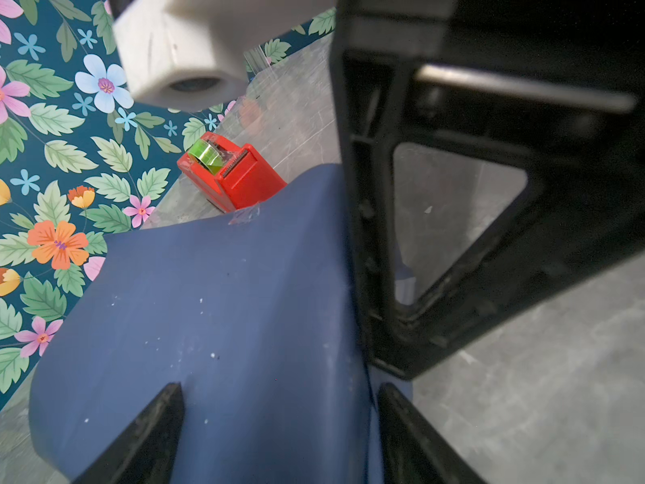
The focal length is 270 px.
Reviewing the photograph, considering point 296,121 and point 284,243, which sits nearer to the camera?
point 284,243

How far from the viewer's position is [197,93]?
0.09 meters

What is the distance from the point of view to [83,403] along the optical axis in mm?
119

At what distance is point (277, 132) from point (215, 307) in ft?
1.10

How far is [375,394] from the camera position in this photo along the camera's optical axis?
87 millimetres

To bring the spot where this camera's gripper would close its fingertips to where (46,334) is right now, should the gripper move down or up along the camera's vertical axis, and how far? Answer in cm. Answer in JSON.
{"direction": "down", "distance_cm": 8.6}

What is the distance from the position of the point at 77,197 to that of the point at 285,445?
538 mm

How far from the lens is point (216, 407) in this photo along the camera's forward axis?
3.21 inches

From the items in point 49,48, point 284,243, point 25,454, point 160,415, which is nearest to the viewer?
point 160,415

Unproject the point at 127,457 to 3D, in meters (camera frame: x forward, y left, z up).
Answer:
(0.059, 0.048, -0.050)

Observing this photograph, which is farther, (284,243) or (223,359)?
(284,243)

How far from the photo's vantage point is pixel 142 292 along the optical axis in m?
0.15

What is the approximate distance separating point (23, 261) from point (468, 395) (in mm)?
563

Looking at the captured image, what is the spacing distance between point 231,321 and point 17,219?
491mm

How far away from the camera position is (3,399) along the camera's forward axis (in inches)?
12.90

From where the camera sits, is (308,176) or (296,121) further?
(296,121)

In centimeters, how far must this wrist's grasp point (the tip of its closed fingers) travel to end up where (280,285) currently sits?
3.7

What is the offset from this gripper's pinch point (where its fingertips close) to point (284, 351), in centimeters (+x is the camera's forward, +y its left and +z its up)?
(-1.1, -0.3, 2.0)

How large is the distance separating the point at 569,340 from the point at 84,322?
26.9 cm

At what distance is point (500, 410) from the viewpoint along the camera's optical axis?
0.12 m

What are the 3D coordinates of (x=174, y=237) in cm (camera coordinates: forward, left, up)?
(17.2, 10.2, 0.3)

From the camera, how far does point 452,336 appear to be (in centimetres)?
7.2

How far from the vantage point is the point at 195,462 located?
0.247ft

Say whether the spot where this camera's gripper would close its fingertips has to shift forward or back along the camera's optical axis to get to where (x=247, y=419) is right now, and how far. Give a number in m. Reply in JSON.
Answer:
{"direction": "back", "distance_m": 0.017}

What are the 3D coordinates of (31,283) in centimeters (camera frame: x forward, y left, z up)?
(35.3, 45.0, -6.0)

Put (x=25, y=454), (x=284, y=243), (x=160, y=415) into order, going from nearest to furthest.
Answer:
(x=160, y=415)
(x=284, y=243)
(x=25, y=454)

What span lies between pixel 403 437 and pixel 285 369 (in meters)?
0.03
